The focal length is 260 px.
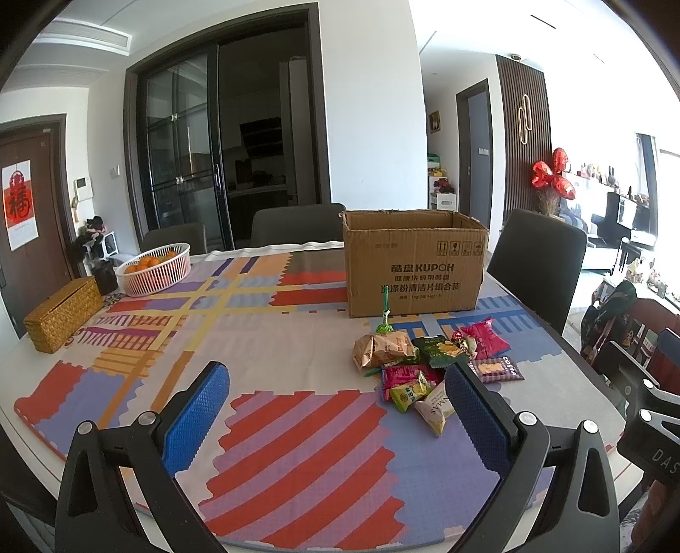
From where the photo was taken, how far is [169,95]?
1.220 meters

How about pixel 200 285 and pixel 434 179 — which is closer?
pixel 200 285

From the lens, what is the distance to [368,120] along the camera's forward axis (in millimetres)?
1287

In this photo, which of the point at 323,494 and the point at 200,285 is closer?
the point at 323,494

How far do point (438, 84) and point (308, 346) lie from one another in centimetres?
412.7

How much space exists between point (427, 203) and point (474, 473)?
157.8 centimetres

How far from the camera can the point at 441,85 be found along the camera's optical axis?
8.827ft

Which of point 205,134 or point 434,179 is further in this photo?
point 434,179

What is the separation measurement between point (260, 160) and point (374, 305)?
10.589 feet

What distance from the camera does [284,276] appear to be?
615mm

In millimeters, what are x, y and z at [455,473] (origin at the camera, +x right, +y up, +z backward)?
(111, -171, -181)

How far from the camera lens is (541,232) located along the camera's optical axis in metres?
0.667

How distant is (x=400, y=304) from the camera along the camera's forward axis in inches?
16.54

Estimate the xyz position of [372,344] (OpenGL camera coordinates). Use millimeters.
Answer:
(44, -68, -316)

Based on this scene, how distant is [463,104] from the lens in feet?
8.566

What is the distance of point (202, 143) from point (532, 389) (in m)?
2.028

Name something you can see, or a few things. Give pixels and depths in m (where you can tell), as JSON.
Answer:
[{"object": "dark green bag", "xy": [438, 349], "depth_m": 0.304}, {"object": "tan packet", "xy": [383, 348], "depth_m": 0.308}, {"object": "open cardboard box", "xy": [415, 262], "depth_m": 0.382}, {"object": "pink bag", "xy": [485, 336], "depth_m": 0.321}, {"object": "brown COSTA packet", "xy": [495, 369], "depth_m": 0.281}, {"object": "woven box", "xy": [62, 313]}]

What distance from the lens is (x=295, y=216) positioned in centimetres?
94.4
